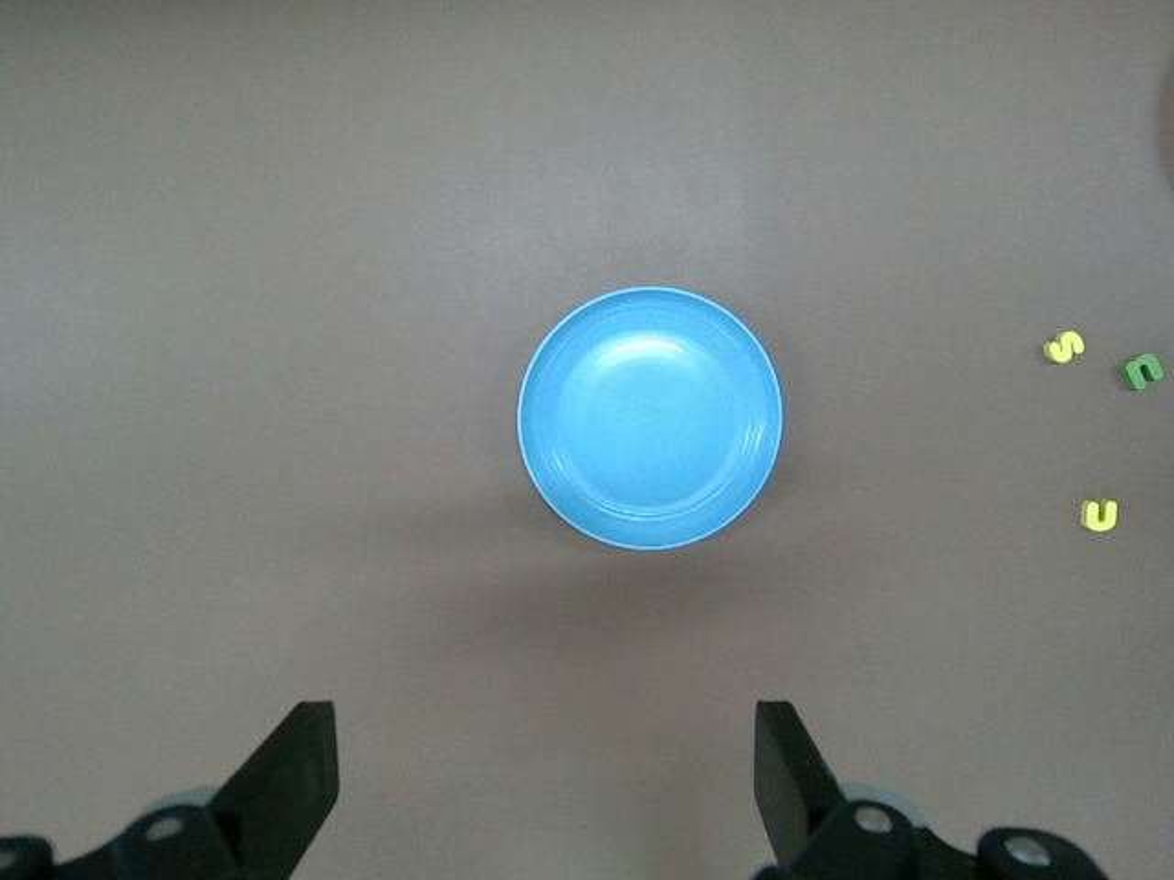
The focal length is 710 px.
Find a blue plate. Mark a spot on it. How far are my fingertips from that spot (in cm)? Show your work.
Where the fingertips would meet: at (548, 716), depth ~ 16.4 cm
Blue plate: at (652, 420), depth ~ 54.8 cm
Forward = object depth - fingertip depth = 54.8 - 16.4 = 38.4 cm
Right of the fingertips ~ 5.6 cm
Down from the fingertips ~ -8.3 cm
Distance = sqrt(forward**2 + right**2 + down**2) = sqrt(38.4**2 + 5.6**2 + (-8.3)**2) = 39.7 cm
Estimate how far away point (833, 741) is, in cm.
58.7
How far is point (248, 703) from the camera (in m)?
0.588
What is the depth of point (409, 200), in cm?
52.9
